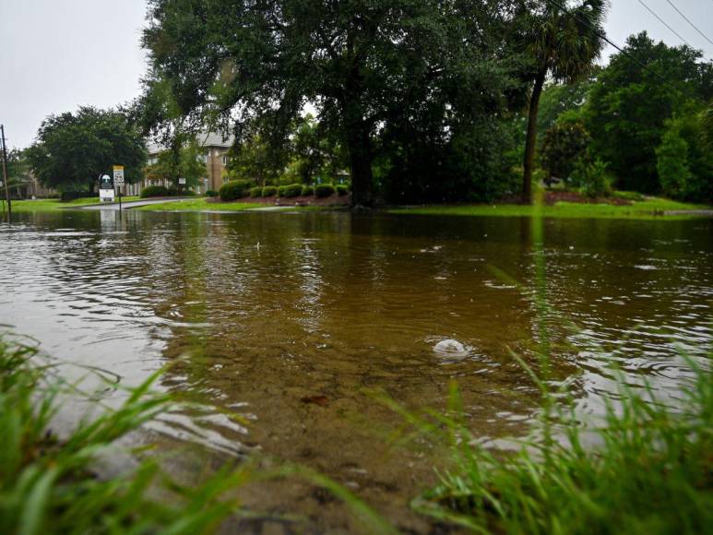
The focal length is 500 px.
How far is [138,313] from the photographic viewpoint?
422cm

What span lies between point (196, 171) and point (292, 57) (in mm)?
50404

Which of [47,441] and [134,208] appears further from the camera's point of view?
[134,208]

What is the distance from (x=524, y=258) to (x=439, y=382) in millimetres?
5678

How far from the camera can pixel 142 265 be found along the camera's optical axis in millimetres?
7125

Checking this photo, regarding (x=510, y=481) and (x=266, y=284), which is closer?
(x=510, y=481)

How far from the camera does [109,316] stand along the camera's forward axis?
4074mm

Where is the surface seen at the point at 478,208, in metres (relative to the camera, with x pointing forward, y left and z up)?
(25.19, -6.10, 2.98)

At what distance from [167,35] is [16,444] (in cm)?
2140

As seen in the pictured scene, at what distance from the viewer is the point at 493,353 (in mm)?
3289

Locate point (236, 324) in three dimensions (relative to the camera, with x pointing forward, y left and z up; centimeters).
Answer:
(395, 94, -45)

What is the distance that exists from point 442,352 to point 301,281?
2.91 m

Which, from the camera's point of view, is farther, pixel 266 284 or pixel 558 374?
pixel 266 284

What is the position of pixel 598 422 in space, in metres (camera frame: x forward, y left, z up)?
(2.26, -1.09, -0.70)

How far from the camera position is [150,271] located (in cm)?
653

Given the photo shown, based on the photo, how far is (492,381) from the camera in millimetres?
2777

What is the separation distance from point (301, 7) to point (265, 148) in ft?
31.2

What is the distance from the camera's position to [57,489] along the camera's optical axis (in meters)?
1.08

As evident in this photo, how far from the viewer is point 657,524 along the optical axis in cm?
102

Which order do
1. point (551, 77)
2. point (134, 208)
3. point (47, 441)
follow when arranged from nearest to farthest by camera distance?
point (47, 441) < point (551, 77) < point (134, 208)

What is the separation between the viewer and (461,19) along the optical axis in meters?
18.3

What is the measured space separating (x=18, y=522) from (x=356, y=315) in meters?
3.40

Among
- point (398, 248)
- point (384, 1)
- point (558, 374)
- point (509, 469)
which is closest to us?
point (509, 469)
